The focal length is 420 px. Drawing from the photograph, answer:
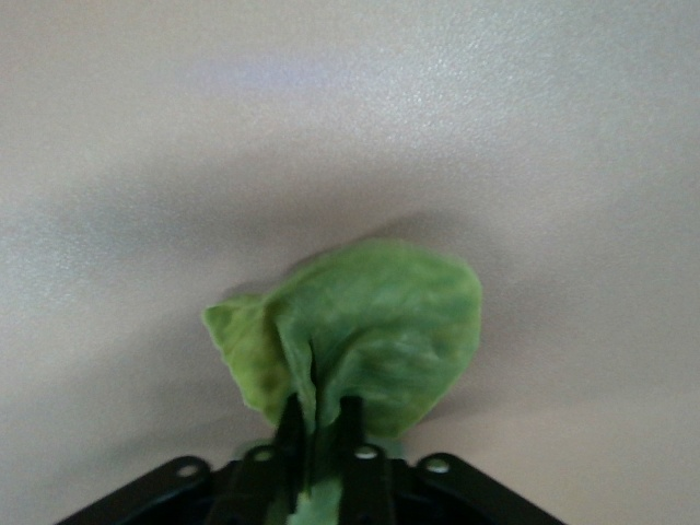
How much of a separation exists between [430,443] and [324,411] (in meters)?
0.052

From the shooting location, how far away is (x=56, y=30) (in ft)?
0.416

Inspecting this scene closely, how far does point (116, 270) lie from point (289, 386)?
2.84 inches

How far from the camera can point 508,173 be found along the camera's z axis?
13.6 centimetres

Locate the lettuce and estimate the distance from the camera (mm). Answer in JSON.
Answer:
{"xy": [372, 329], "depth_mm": 134}

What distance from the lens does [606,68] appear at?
0.127 meters

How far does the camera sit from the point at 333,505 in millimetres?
133

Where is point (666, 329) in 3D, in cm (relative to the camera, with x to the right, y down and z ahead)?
(11.1, 2.3, 14.8)

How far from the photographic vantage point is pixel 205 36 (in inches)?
4.99

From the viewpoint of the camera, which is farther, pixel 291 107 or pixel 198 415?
pixel 198 415

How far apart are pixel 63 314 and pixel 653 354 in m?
0.212

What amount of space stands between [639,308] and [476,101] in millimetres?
92

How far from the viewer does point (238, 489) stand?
0.317 ft

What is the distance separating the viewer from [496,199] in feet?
0.452

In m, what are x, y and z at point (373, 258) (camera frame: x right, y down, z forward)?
(0.006, -0.002, 0.131)

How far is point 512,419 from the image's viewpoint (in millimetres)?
158

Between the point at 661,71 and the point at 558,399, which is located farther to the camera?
the point at 558,399
